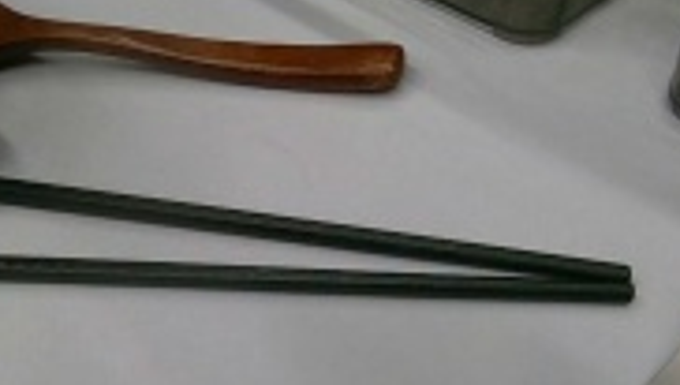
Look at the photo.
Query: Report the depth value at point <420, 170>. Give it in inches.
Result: The depth is 7.9in.
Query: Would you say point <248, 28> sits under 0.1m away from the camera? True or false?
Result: False
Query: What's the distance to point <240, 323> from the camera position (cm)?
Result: It's about 17.0cm away.
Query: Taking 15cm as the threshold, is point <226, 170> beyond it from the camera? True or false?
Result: True
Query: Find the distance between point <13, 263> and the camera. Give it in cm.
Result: It's about 18.2cm away.
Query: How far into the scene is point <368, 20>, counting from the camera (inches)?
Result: Its depth is about 9.8in.
